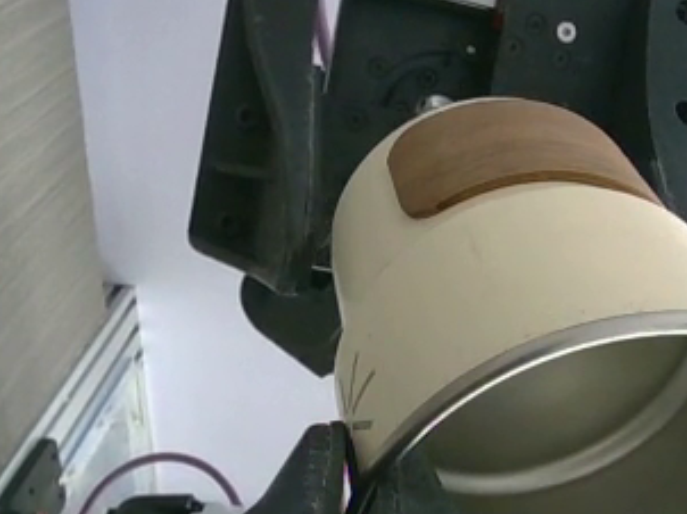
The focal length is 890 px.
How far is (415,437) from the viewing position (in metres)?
0.115

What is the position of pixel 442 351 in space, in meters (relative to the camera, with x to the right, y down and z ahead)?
(0.013, 0.013, 0.117)

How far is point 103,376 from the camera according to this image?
2.591 ft

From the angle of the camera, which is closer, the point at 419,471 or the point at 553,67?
the point at 419,471

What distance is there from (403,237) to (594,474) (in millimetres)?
62

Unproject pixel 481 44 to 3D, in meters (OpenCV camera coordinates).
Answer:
(0.042, -0.065, 0.279)

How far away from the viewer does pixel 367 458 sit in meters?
0.120

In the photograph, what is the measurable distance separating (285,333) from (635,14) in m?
0.188

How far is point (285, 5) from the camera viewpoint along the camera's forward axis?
0.764ft

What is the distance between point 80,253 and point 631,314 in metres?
0.669

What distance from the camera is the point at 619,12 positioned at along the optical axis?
0.267 metres

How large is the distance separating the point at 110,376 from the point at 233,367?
129mm

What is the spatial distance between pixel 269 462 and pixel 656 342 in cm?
82.5

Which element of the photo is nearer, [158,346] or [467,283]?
[467,283]

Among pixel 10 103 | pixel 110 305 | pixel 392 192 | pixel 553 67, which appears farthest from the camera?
pixel 110 305

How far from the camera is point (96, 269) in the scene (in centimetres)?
76.3

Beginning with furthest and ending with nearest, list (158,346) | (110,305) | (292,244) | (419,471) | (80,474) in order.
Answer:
(158,346), (110,305), (80,474), (292,244), (419,471)

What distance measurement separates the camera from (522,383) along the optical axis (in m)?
0.158

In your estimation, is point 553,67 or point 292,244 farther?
point 553,67

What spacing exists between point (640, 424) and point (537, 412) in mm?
20

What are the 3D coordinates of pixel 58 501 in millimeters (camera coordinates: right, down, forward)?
(-223, 192, 684)

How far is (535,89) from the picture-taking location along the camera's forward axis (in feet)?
0.876

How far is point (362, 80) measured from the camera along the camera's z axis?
275 mm
